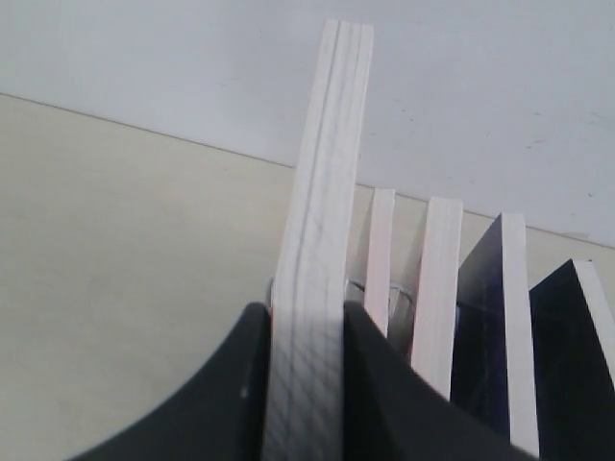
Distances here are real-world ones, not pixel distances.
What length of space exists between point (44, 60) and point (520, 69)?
1.627ft

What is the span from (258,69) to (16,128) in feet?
1.20

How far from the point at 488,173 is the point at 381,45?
158 millimetres

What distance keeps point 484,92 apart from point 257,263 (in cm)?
25.8

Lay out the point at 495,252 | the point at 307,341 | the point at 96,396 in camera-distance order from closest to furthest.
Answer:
the point at 307,341 < the point at 495,252 < the point at 96,396

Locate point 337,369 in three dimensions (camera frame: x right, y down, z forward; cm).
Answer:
(0.6, 2.9, 8.7)

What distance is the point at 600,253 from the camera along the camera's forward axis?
0.45 metres

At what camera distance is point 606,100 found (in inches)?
13.17

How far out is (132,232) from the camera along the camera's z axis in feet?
1.65

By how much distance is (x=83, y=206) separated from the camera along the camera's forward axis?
0.53m

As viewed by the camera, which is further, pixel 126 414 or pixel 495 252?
pixel 126 414

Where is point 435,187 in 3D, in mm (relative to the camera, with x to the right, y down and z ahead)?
(130, -23, 475)

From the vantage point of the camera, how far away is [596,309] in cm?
21.0

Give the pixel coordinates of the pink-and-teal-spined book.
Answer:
[319,222]

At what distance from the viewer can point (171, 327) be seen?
17.38 inches

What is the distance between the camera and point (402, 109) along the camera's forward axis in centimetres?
40.9

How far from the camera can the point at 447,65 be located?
0.36 metres

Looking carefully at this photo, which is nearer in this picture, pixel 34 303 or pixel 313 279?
pixel 313 279
